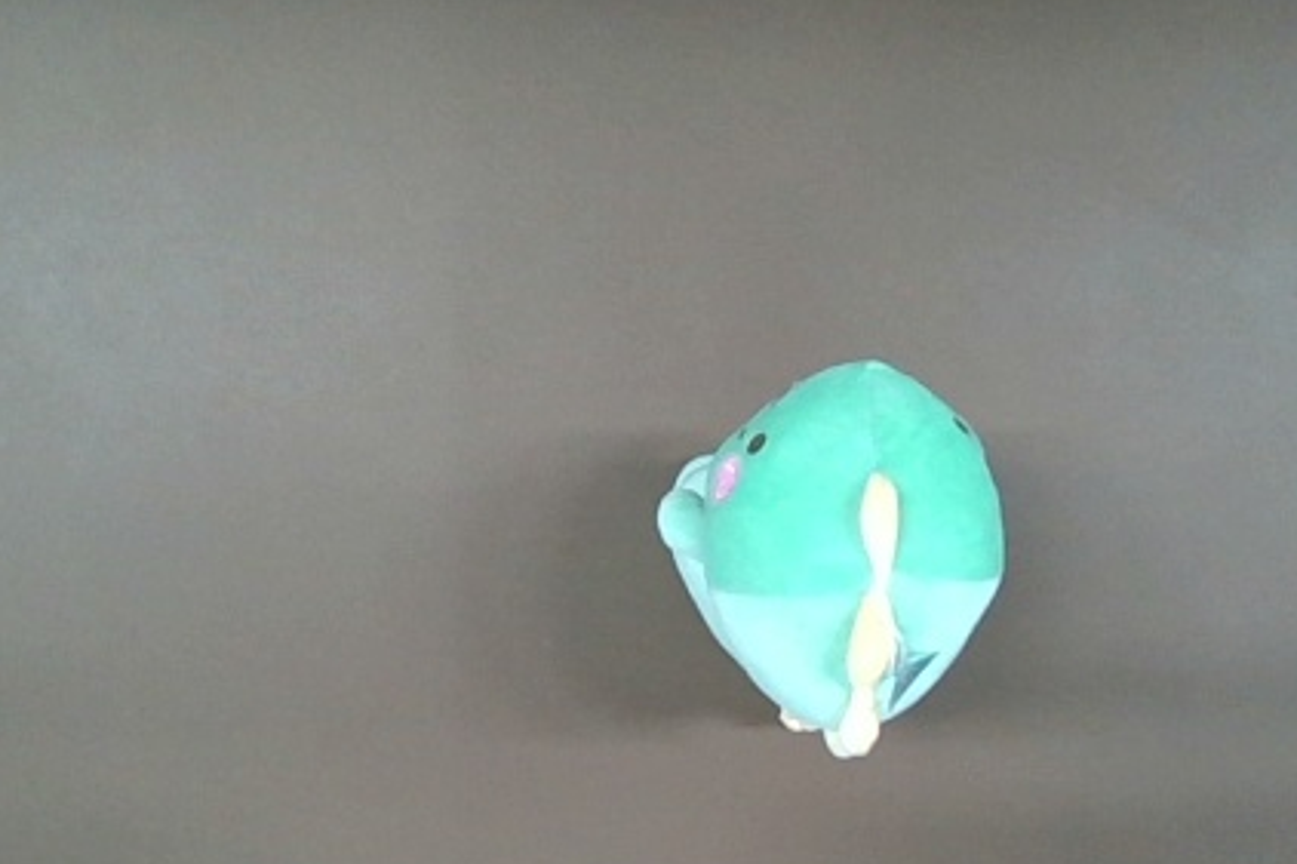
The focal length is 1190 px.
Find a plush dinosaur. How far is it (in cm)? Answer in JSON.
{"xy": [837, 533], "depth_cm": 37.7}
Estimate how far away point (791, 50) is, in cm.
52.4
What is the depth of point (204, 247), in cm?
53.9
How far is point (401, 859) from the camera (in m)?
0.578
